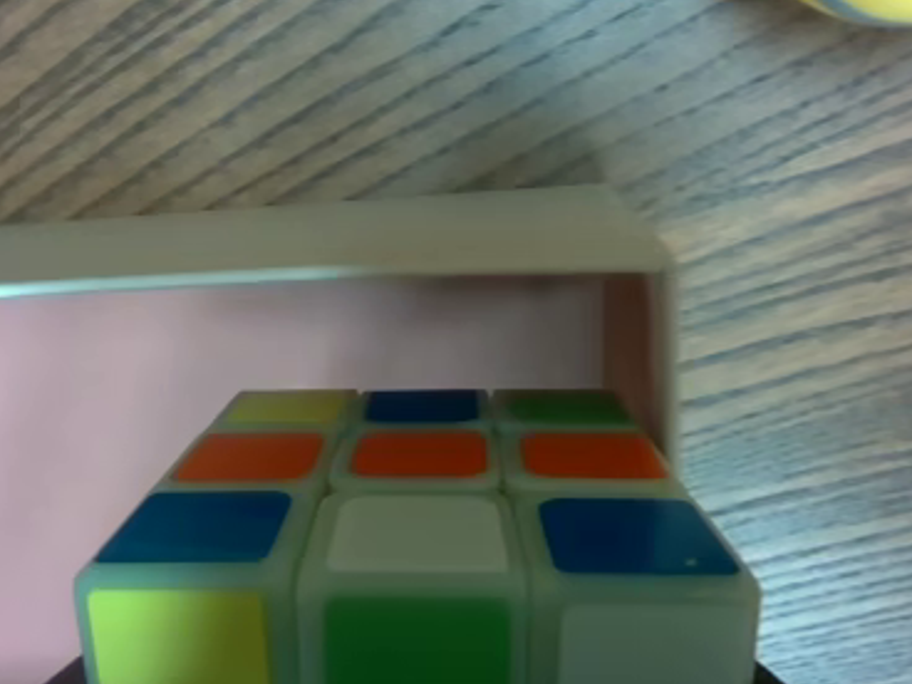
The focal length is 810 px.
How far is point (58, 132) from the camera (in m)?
0.192
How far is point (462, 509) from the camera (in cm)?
7.4
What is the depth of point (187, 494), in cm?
7.8
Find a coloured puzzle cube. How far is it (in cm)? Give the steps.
Location: (412, 568)
Endpoints: (301, 634), (524, 634)
Size in the image = 524 − 301 = 223 px
Real size ≈ 1.8 cm
Depth = focal length × real size ÷ size in the image = 810 × 1.8 ÷ 223 = 6.5 cm
